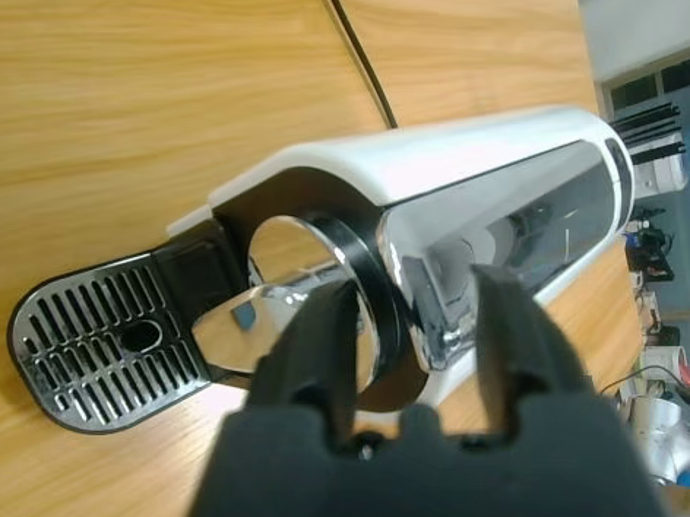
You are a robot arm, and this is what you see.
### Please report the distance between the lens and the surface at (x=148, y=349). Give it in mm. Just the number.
253

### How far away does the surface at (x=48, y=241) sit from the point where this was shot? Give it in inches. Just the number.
10.1

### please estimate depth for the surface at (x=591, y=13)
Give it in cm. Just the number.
250.8

